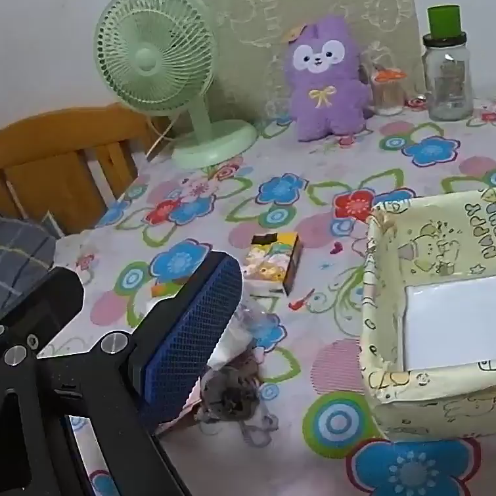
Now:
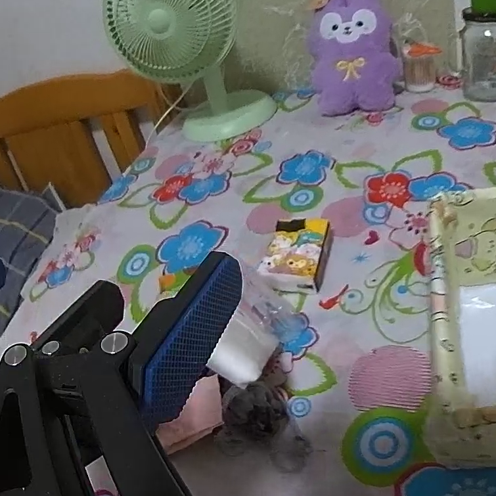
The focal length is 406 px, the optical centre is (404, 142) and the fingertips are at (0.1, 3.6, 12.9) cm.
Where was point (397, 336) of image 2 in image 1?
[353, 331]
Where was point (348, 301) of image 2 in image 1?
[313, 303]
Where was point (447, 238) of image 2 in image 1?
[387, 242]
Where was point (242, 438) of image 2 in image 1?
[218, 417]
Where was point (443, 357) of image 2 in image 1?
[366, 335]
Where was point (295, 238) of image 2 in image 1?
[268, 250]
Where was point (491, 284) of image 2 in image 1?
[436, 284]
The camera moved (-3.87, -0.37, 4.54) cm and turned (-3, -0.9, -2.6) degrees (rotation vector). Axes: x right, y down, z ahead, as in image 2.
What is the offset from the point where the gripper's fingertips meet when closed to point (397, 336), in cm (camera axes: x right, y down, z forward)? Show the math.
In image 1: (353, 331)
Lens distortion: too large to triangulate
Estimated depth ≈ 27.4 cm
Right of the camera ≈ -0.5 cm
Down from the camera ≈ 14.3 cm
From the fingertips = (right, down, depth) - fingertips = (-0.5, 14.3, 27.4) - (0.1, 3.6, 12.9) = (-0.6, 10.7, 14.5) cm
Is that point where the fingertips would close? no
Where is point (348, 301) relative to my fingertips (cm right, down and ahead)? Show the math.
In image 1: (313, 303)
Lens distortion: too large to triangulate
Estimated depth ≈ 30.7 cm
Right of the camera ≈ -4.5 cm
Down from the camera ≈ 12.9 cm
From the fingertips = (right, down, depth) - fingertips = (-4.5, 12.9, 30.7) - (0.1, 3.6, 12.9) = (-4.6, 9.3, 17.8) cm
Is that point where the fingertips would close? no
